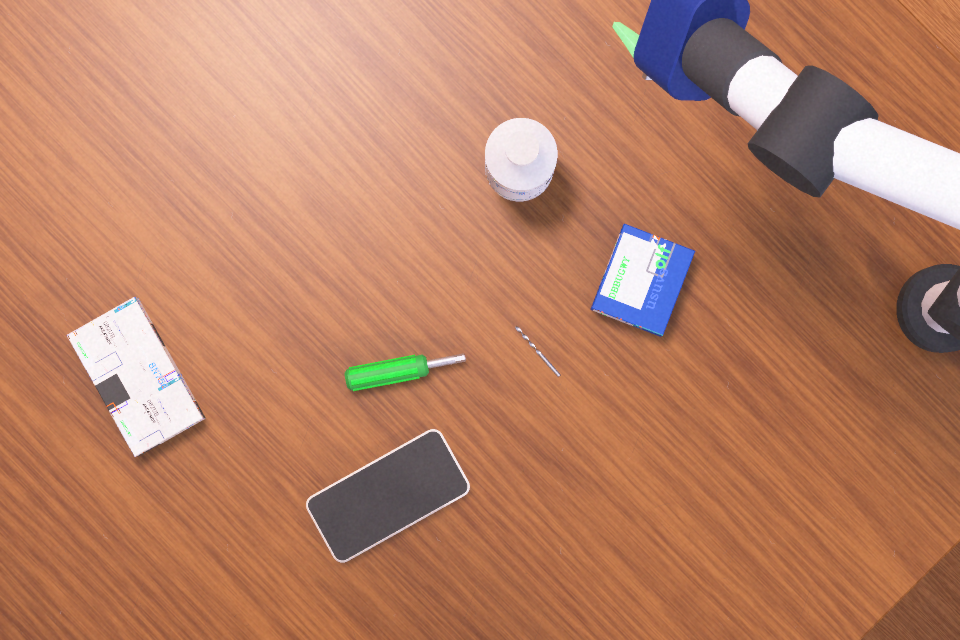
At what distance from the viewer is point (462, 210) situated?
76.26 inches

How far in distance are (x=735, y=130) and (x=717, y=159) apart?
0.107 feet

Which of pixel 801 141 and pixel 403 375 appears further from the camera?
pixel 403 375

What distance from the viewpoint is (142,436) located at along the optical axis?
1903mm

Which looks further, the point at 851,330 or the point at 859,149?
the point at 851,330

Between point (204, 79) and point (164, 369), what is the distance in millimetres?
279

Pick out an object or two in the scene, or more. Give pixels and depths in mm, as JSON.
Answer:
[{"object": "box", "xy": [136, 376], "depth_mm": 1906}, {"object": "phone", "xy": [387, 495], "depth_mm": 1918}]

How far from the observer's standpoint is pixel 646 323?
75.02 inches

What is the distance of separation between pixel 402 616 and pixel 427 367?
23.6cm

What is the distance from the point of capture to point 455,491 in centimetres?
191.8

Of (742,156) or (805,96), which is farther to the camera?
(742,156)

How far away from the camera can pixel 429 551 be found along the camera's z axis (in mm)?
1924

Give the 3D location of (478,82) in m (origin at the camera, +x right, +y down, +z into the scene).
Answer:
(-0.001, -0.226, 1.942)

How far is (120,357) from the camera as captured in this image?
6.255ft

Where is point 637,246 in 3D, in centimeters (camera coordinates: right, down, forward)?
(14.7, -6.9, 190.9)

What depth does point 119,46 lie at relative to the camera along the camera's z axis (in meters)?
1.944

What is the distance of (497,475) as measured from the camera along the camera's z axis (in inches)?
75.84

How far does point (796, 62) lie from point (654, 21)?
0.454 metres
